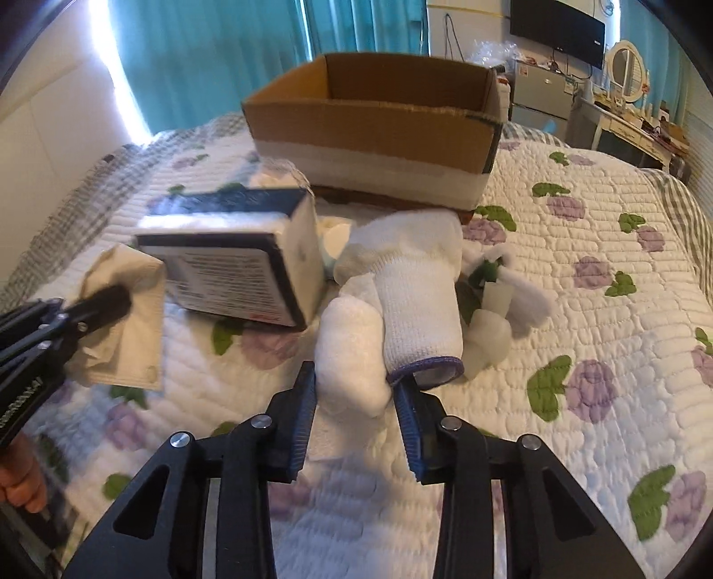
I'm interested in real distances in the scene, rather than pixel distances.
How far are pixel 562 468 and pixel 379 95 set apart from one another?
403 millimetres

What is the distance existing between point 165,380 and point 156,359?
1.69 inches

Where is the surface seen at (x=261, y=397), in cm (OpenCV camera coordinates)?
(-5.6, 5.9, 15.1)

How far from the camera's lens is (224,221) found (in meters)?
0.126

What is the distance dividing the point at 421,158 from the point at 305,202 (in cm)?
10.6

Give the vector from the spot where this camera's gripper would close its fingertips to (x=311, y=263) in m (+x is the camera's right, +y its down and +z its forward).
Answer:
(-0.028, -0.058, 0.035)

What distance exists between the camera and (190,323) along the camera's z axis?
18.8 cm

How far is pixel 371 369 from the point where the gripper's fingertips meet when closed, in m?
0.030

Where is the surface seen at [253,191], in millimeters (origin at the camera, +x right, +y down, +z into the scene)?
(-58, -61, 140)

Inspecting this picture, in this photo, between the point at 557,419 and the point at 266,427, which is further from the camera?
the point at 557,419

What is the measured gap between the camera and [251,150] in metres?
0.345

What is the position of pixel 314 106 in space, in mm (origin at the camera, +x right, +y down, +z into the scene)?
(-31, -145, 170)

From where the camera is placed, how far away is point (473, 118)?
5.64 inches

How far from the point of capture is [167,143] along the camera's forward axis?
19.40 inches

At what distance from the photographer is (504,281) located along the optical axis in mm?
162

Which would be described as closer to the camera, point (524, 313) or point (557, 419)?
point (557, 419)

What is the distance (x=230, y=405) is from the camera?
14.8 cm

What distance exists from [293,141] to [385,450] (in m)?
0.239

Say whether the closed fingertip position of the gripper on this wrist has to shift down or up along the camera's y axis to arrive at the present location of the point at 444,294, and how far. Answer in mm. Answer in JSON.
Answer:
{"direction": "up", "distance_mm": 39}

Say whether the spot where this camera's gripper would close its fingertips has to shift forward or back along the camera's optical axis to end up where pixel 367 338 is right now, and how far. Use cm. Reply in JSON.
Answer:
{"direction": "back", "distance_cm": 2.2}

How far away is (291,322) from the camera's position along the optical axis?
167 mm

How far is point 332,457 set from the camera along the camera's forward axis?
0.128 m

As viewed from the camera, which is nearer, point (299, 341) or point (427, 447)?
point (427, 447)

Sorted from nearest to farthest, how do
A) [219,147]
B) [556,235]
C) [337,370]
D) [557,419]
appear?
[337,370]
[557,419]
[556,235]
[219,147]

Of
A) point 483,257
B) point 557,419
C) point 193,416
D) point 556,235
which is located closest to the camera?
point 557,419

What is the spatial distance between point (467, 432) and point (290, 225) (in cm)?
11.3
